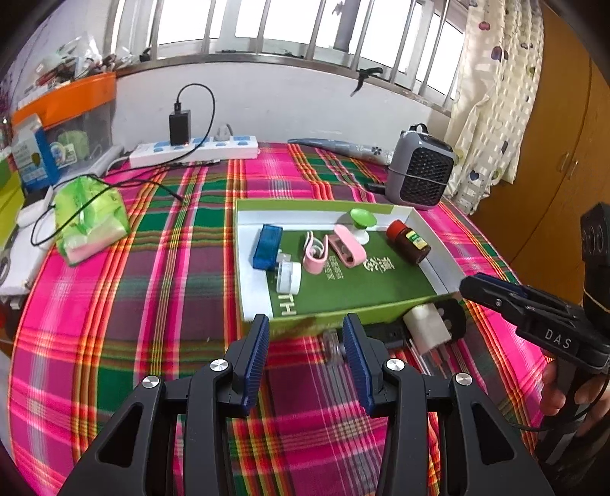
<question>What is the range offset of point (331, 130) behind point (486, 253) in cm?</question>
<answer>28.9cm</answer>
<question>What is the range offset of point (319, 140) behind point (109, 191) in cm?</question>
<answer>27.2cm</answer>
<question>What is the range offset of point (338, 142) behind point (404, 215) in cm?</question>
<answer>17.7cm</answer>
